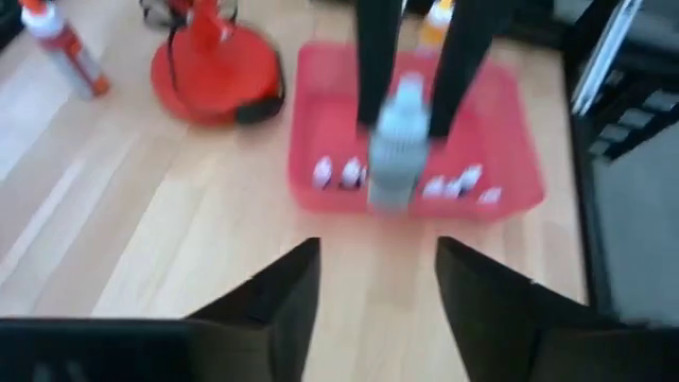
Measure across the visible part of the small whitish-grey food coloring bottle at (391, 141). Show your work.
True size ≈ 1.5 cm
Edges: (371, 139), (427, 147)
Size in pixels = √((427 − 371)² + (147 − 139)²) = 57 px
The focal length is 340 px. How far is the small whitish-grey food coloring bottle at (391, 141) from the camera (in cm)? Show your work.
Depth = focal length × true size ÷ size in pixels = 340 × 1.5 ÷ 57 = 8.9 cm
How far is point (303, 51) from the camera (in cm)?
38.1
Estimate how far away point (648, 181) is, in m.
1.455
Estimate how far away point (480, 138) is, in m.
0.441
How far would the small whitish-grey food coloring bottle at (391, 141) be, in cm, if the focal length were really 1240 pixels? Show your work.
Depth = focal length × true size ÷ size in pixels = 1240 × 1.5 ÷ 57 = 32.6 cm
